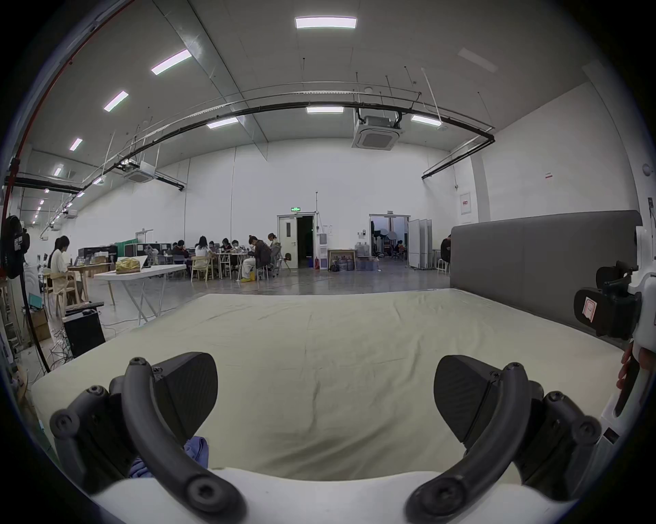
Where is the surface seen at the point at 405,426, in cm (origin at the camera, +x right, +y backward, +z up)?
(15.0, -26.7, -31.7)

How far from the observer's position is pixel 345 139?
6963mm

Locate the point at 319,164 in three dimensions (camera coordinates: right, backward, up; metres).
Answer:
(-0.349, -7.048, 3.914)

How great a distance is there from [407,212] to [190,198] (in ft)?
30.469

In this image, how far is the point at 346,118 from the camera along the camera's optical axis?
218.97 inches

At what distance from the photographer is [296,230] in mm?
7338

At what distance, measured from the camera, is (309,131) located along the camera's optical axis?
6.378m

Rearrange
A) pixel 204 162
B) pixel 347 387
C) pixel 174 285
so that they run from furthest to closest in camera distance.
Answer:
pixel 204 162 > pixel 174 285 > pixel 347 387

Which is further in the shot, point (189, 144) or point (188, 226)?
point (188, 226)

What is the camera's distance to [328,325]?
811mm

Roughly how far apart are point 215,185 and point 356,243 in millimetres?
6396

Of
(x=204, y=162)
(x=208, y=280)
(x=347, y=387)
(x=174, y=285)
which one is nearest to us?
(x=347, y=387)

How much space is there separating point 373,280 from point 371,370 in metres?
4.639

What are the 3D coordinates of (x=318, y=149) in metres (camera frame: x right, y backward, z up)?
(-0.370, -6.973, 4.581)

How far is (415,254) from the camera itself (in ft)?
22.391

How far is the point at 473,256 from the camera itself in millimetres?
1123

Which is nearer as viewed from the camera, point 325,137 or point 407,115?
point 407,115

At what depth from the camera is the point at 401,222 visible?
7.993m

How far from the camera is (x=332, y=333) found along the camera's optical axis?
72.9 cm

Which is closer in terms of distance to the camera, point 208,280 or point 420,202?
point 208,280

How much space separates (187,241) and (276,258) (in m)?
4.742

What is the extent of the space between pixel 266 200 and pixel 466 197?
27.390 ft

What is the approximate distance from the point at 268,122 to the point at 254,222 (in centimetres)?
387.3
